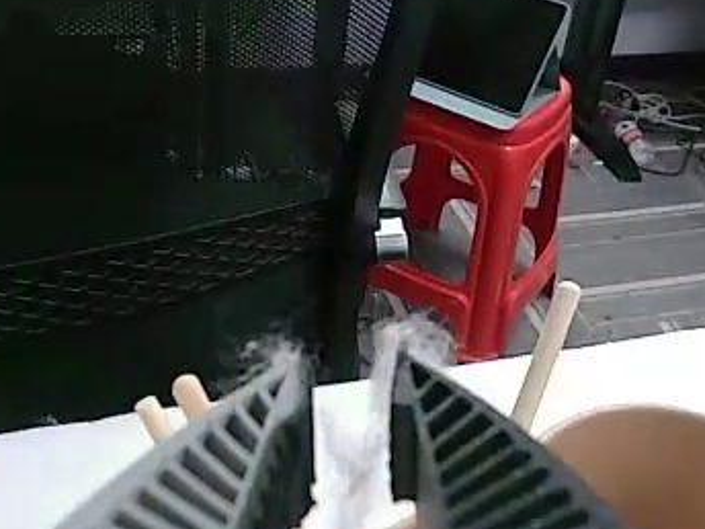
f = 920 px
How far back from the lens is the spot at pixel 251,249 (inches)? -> Around 28.8 inches.
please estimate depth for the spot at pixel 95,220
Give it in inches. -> About 26.7 inches from the camera.
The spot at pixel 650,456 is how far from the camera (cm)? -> Approximately 24.8 centimeters.
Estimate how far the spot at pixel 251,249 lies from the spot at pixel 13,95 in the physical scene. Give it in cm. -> ~21.9 centimeters
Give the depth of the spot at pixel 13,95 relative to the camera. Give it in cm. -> I'd estimate 58.8 centimeters.
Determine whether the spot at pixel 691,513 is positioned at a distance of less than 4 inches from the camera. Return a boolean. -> False
